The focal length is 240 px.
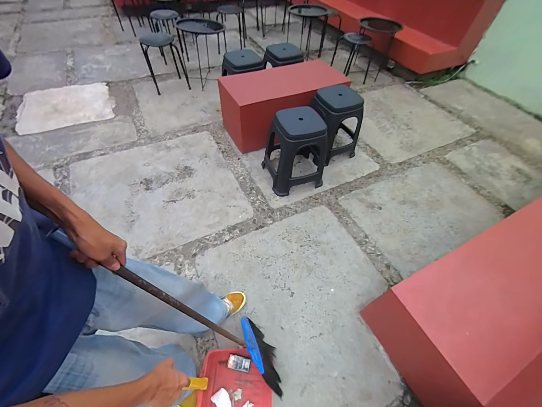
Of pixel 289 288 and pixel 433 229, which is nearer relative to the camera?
pixel 289 288

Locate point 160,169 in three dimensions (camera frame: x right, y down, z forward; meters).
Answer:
(-0.796, -0.243, 1.740)

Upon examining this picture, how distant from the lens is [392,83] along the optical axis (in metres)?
2.438

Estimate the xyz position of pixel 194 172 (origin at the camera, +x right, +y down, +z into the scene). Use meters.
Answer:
(-0.557, -0.226, 1.749)

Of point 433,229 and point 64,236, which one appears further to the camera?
point 433,229

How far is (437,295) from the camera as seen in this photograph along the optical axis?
92.6 centimetres

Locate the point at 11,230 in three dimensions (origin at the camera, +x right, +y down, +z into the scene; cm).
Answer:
(-25.1, 2.6, 23.3)

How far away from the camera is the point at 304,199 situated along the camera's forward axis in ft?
5.329

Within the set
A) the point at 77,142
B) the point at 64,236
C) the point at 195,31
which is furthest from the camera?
the point at 195,31

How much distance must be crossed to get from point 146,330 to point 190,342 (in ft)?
0.660

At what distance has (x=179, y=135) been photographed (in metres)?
2.015

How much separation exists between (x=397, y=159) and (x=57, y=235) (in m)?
1.992

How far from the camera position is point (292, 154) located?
1441 mm

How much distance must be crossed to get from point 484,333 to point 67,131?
286.8cm

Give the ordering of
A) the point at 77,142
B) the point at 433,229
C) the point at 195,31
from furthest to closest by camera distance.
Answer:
the point at 195,31 > the point at 77,142 > the point at 433,229

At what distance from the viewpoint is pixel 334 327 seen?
3.792 feet

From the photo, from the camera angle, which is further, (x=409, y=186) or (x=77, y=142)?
(x=77, y=142)

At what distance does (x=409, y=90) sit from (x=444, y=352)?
2393mm

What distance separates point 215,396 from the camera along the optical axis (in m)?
0.959

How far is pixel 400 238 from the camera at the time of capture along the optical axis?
1.458 meters

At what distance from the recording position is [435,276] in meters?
0.963

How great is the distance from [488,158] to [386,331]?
1.677 m

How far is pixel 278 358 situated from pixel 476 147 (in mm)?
2124
